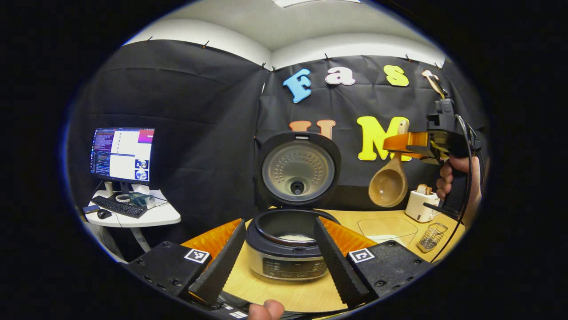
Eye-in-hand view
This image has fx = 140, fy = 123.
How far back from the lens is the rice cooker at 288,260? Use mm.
172 mm
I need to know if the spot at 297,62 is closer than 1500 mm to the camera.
yes
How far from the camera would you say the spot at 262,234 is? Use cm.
23.7 cm
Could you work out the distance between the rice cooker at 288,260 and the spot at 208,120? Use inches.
35.8 in
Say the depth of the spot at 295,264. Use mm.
171 mm
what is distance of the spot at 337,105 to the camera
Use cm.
78.4 cm
